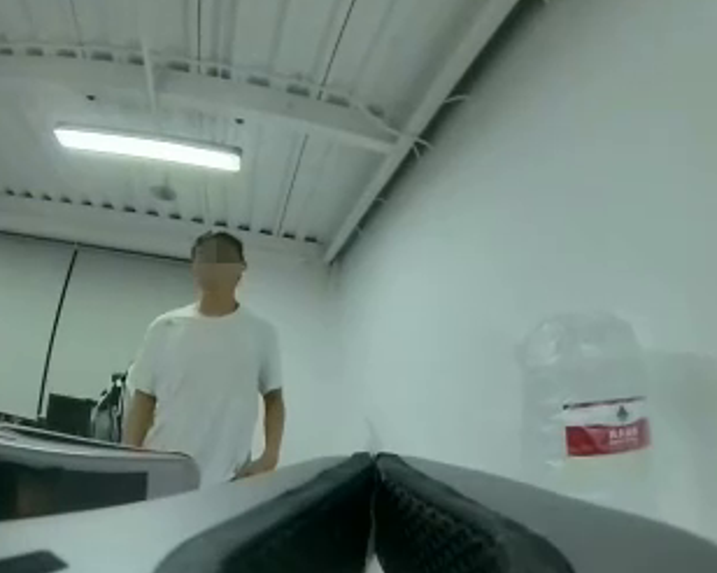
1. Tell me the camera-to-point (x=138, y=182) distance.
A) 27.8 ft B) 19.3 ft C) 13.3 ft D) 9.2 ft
D
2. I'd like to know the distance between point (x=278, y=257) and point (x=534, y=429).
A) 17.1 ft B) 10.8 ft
B
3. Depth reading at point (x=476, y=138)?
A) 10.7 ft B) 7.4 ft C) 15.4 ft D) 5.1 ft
D
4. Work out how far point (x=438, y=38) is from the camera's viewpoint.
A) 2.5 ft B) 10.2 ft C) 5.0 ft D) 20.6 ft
C
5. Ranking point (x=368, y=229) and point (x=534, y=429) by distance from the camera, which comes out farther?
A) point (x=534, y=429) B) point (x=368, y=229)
B
